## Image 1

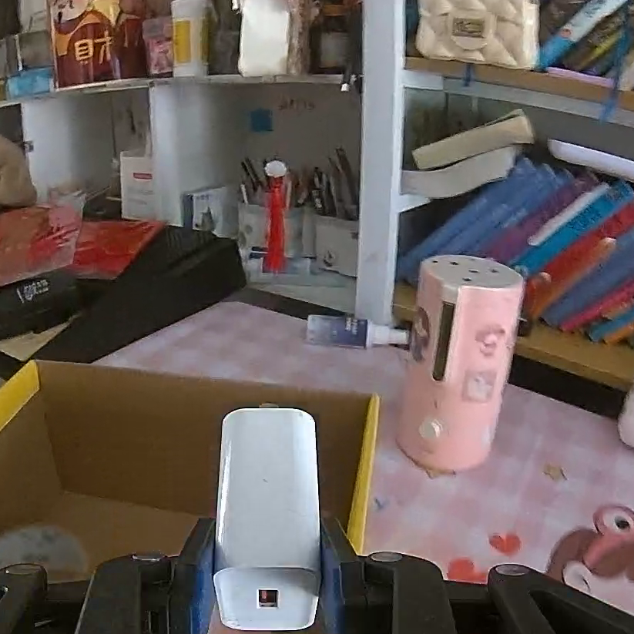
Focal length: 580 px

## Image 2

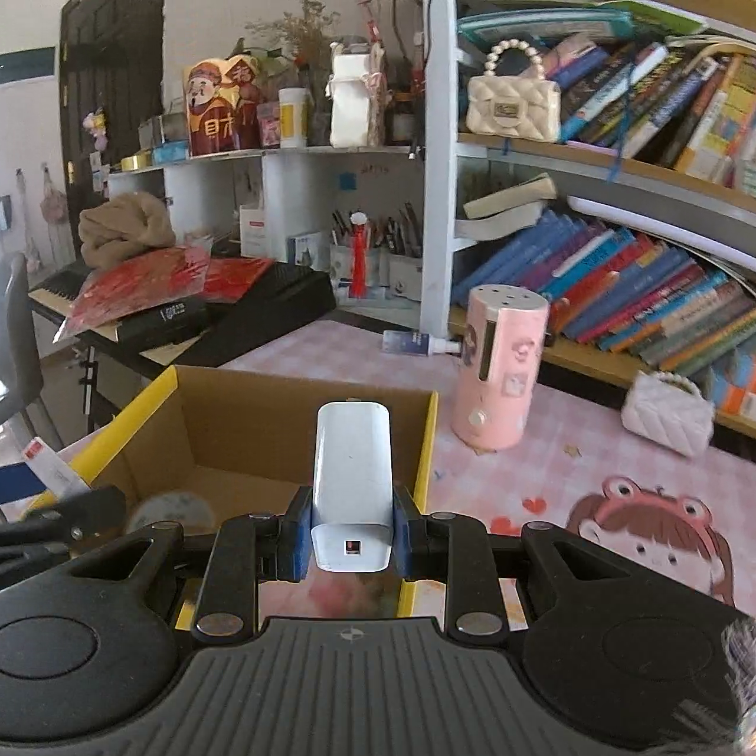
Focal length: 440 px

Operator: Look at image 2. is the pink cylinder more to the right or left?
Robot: right
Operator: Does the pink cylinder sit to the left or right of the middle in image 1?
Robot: right
